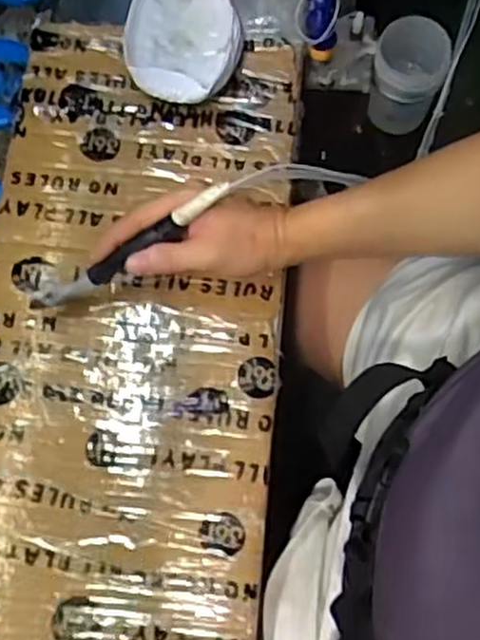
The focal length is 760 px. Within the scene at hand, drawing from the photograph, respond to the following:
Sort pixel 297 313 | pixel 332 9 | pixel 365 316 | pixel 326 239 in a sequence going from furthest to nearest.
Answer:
pixel 297 313
pixel 365 316
pixel 332 9
pixel 326 239

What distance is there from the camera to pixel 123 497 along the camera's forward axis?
0.582 meters

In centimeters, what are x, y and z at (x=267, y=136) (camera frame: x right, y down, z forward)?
(2.4, -15.9, 64.7)

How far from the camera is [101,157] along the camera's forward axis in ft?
2.115

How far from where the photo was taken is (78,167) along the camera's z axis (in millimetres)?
641

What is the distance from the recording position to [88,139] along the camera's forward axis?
647 millimetres

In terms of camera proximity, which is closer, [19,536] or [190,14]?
[19,536]

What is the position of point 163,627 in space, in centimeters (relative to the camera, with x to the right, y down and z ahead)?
(-5.3, 21.2, 55.9)

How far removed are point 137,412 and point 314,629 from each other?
0.209m

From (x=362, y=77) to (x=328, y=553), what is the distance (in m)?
0.437

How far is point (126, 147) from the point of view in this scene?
0.647m

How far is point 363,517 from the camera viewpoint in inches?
19.01

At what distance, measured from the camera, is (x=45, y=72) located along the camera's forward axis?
2.160ft

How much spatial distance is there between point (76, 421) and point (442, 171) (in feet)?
1.077

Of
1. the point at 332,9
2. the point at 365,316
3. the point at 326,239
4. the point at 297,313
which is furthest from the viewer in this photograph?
the point at 297,313

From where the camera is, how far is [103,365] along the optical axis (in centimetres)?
60.4

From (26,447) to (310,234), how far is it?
0.265 metres

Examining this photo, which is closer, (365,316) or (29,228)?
(29,228)

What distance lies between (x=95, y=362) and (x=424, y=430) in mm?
264

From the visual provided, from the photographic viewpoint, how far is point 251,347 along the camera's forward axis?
23.91 inches

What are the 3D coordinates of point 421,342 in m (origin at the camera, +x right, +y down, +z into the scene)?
(0.153, 0.018, 0.643)

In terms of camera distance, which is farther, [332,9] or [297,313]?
[297,313]

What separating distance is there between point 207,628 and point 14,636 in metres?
0.133
